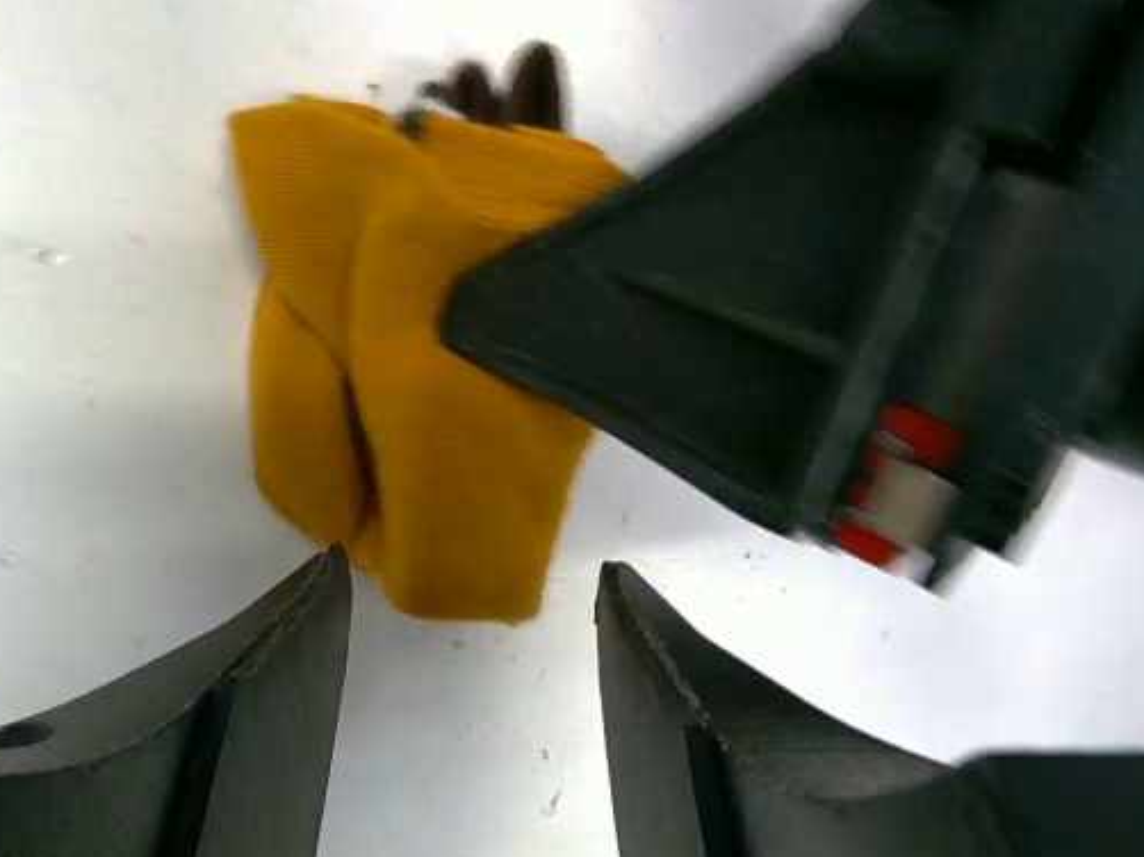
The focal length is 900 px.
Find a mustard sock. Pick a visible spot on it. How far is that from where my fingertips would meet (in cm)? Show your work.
Where the fingertips would meet: at (473, 579), depth ≈ 14.9 cm
Mustard sock: at (445, 502), depth ≈ 16.9 cm
Ahead = object depth − fingertip depth = 16.9 − 14.9 = 2.0 cm
Right of the fingertips ≈ -0.6 cm
Down from the fingertips ≈ -1.2 cm
Total distance = √(ahead² + right² + down²) = √(2.0² + (-0.6)² + (-1.2)²) = 2.4 cm
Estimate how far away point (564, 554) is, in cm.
23.1
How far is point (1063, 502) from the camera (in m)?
0.38
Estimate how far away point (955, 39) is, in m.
0.11
